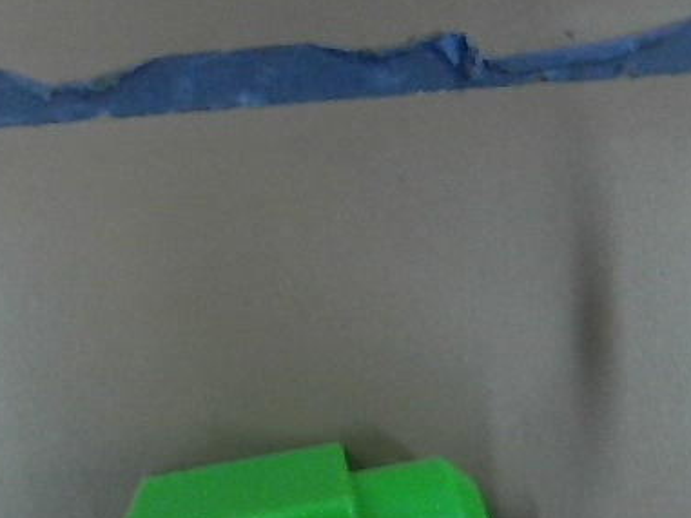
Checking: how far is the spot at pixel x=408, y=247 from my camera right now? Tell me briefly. The range from the camera to the spot at pixel x=408, y=247 is 153 millimeters.
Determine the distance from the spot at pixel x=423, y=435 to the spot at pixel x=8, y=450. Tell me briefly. Going straight from the spot at pixel x=423, y=435 to the spot at pixel x=8, y=450 covers 77 millimeters.
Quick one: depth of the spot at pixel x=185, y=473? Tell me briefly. The spot at pixel x=185, y=473 sits 149 millimeters from the camera.
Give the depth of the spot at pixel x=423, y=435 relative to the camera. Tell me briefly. Relative to the camera, the spot at pixel x=423, y=435 sits at a depth of 156 millimeters.
